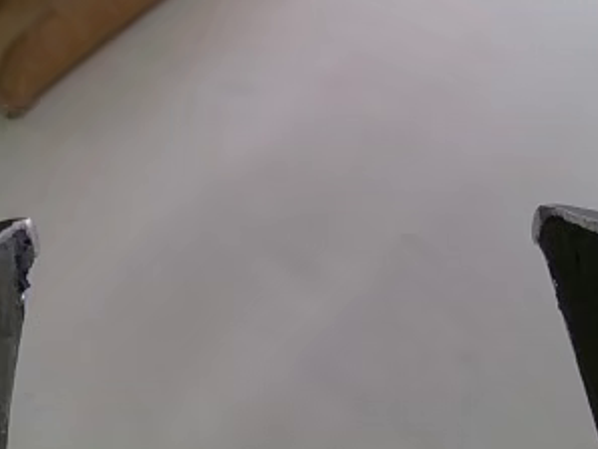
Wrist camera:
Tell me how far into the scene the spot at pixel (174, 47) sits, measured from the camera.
~18.3 cm
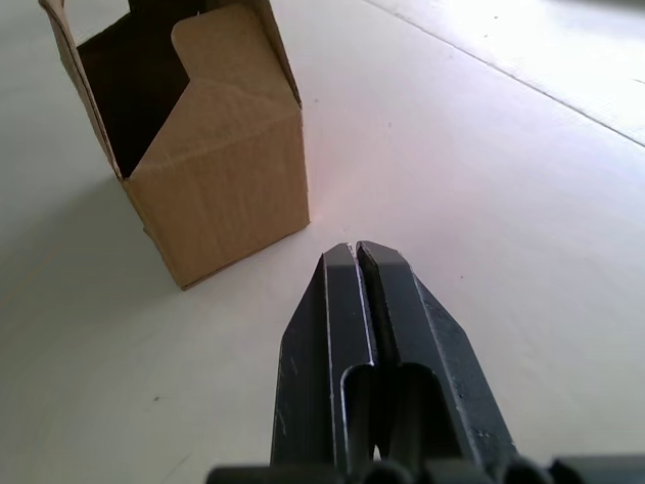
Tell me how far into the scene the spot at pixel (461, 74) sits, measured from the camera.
~25.5 cm
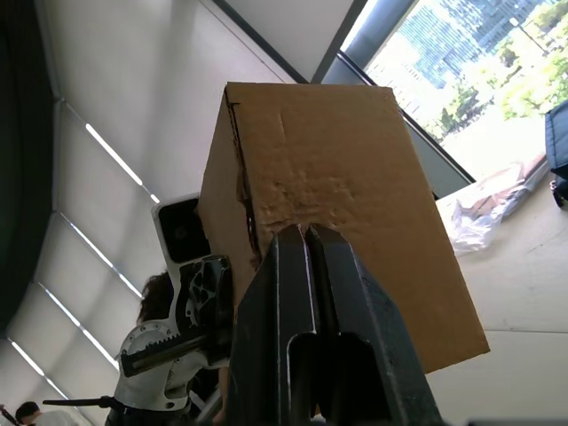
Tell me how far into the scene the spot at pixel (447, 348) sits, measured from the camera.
~10.8 cm
